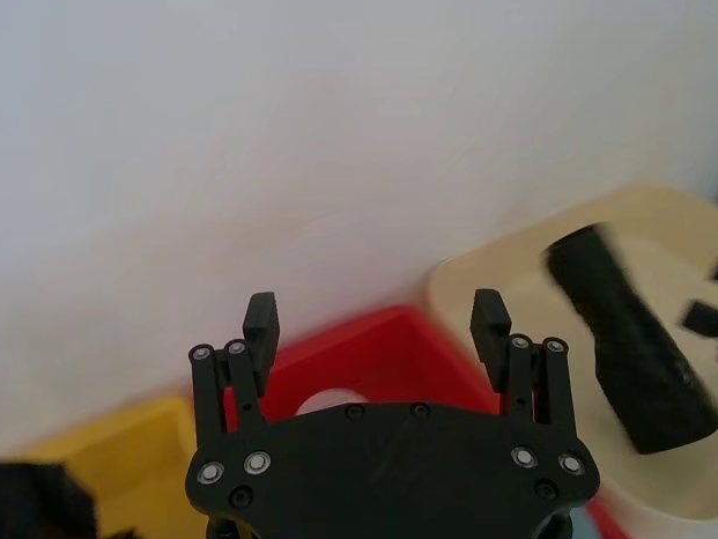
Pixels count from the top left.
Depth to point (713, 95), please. The depth is 20.9 in.
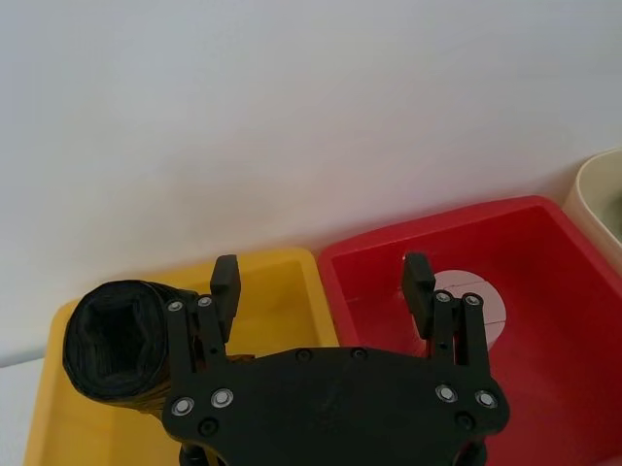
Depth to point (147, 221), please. The depth is 8.8 in.
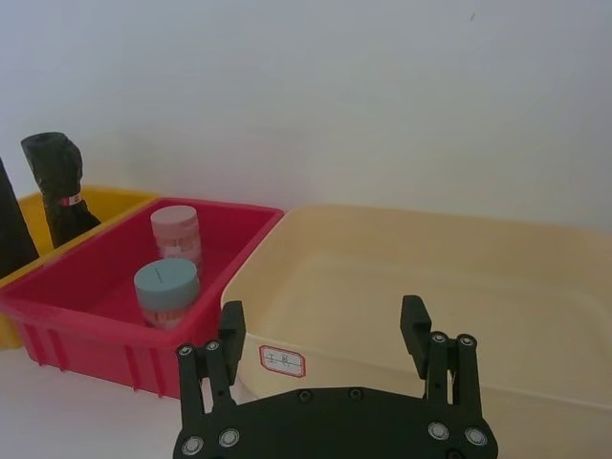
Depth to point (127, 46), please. The depth is 17.8 in.
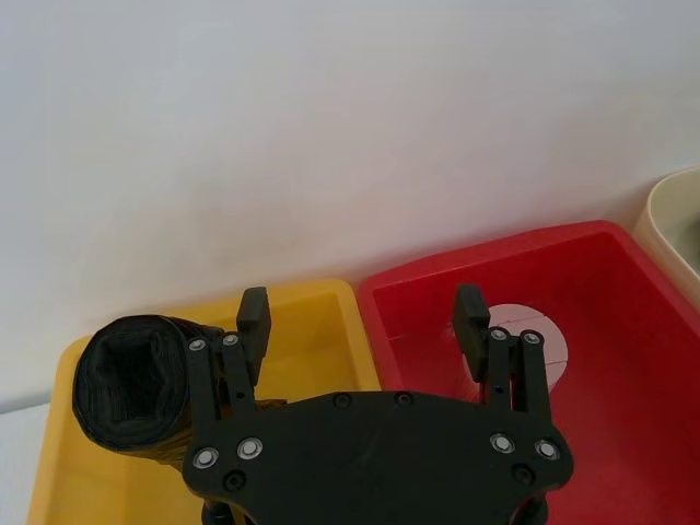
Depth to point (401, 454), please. The depth is 4.0 in.
